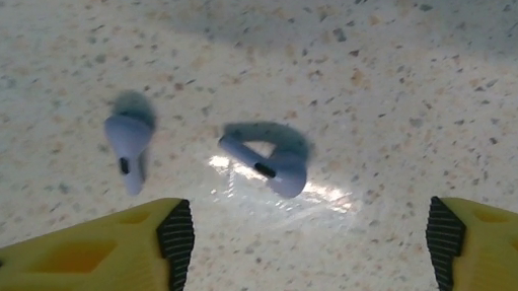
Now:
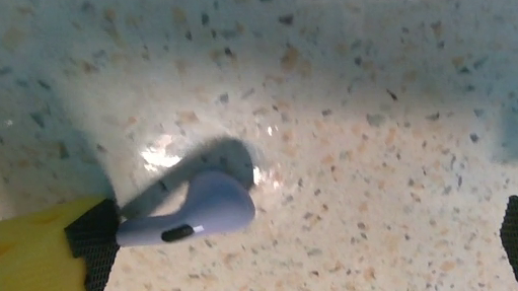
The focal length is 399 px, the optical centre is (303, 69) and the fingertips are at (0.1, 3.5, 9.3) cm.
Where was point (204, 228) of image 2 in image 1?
[280, 181]
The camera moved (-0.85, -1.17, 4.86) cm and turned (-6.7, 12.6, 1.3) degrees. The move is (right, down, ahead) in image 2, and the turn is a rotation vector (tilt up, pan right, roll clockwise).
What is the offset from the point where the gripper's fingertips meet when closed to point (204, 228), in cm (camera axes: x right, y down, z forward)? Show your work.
In image 1: (280, 181)
Lens distortion: small
Without the rotation = (280, 181) rotated by (6.7, -12.6, -1.3) degrees = (193, 137)
Disparity in y = 137 − 228 = -91 px
Pixels from centre = 137 − 69 = 68 px
Depth = (focal length × move down − pixels from centre × move ahead) / disparity = (399 × (-1.17) − 68 × 4.86) / (-91) = (-466.83 − 330.48) / (-91) = -797.31 / (-91) = 8.8 cm
Right of the camera = (x − centre x) × depth / focal length = (204 − 303) × 8.8 / 399 = -2.2 cm
Down from the camera = (y − centre y) × depth / focal length = (228 − 69) × 8.8 / 399 = 3.5 cm
Offset = (right, down, depth) − fingertips = (-2.2, 3.5, 8.8) − (0.1, 3.5, 9.3) = (-2.3, 0.0, -0.5) cm
If I closed now, would that point be between the fingertips? maybe
